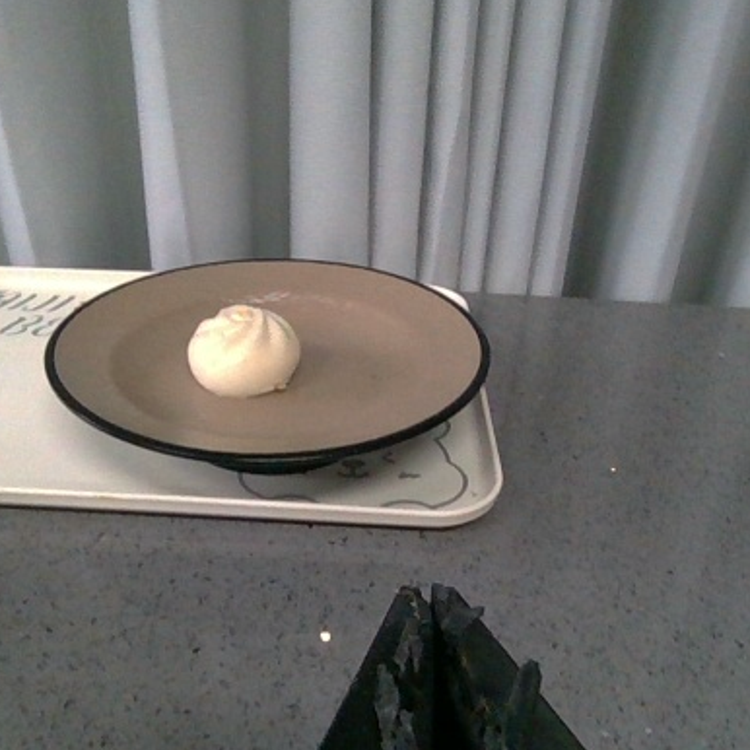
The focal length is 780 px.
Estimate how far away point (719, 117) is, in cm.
53.3
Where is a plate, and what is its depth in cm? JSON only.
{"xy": [395, 356], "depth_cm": 43.8}
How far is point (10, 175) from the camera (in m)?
0.569
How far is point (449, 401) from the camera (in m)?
0.362
